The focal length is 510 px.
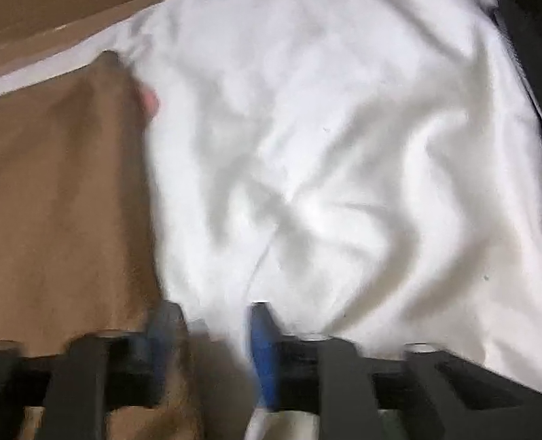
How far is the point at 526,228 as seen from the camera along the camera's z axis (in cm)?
16.7

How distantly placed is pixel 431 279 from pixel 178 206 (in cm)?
11.8

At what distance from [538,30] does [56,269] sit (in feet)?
0.73

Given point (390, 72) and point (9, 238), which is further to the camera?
point (9, 238)

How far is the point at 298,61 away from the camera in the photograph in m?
0.24

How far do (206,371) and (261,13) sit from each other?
186 millimetres

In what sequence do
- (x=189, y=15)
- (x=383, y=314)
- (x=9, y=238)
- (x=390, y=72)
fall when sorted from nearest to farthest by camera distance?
(x=383, y=314) → (x=390, y=72) → (x=9, y=238) → (x=189, y=15)

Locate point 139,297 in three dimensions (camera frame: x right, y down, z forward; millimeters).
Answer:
(-54, 32, 202)

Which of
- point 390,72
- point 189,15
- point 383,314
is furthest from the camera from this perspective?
point 189,15

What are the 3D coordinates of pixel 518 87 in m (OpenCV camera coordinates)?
(0.107, -0.054, 0.190)

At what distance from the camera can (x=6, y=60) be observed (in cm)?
40.6

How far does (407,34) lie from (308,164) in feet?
0.26

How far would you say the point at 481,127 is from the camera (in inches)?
7.74

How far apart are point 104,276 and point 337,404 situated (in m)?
0.16

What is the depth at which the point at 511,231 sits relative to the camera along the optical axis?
172mm

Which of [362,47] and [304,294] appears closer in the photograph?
[304,294]

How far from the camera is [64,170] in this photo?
25.5 centimetres

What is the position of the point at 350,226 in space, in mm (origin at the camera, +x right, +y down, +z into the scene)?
(31, 3, 194)

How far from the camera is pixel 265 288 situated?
7.50 inches

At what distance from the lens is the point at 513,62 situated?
0.20 meters

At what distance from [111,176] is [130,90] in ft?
0.20

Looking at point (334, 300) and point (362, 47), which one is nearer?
point (334, 300)

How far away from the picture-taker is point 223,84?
0.845ft
